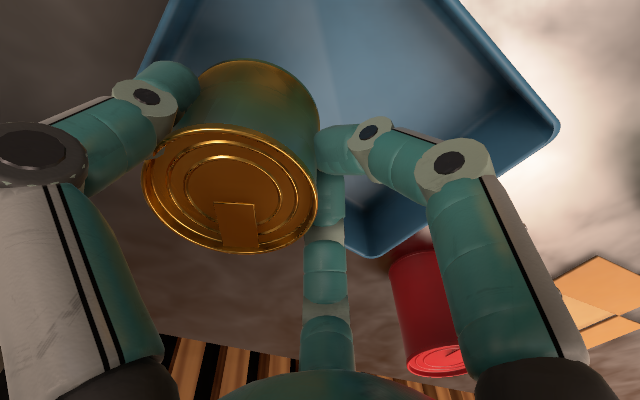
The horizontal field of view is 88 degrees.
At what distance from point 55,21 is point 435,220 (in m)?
0.216

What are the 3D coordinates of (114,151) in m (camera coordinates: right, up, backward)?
(-0.047, 0.011, -0.077)

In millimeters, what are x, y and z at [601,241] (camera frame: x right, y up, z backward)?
(262, -39, -311)

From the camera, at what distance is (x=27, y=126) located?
66mm

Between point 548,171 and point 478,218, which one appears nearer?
point 478,218

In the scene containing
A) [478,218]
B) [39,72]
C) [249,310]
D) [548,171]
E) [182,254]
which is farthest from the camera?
[249,310]

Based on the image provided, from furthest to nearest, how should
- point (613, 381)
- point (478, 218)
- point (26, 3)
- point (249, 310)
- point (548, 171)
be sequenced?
1. point (613, 381)
2. point (249, 310)
3. point (548, 171)
4. point (26, 3)
5. point (478, 218)

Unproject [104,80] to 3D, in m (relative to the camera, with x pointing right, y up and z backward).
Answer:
(-0.127, 0.070, -0.196)

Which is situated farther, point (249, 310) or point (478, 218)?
point (249, 310)

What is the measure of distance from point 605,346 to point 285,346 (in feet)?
1.493

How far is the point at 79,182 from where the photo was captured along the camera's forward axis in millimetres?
67

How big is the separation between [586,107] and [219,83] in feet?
0.757

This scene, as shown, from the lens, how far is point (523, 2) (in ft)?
0.567

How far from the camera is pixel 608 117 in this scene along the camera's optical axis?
0.220 metres

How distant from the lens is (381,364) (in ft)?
1.656

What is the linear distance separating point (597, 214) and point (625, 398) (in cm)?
63.2

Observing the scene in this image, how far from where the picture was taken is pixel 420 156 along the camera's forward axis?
87 millimetres

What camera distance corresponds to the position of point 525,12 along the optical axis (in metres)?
0.176

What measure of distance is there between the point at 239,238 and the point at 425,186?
0.075 metres

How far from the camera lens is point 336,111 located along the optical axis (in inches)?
8.23

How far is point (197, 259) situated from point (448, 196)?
28.9 centimetres

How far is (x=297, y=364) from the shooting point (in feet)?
3.746
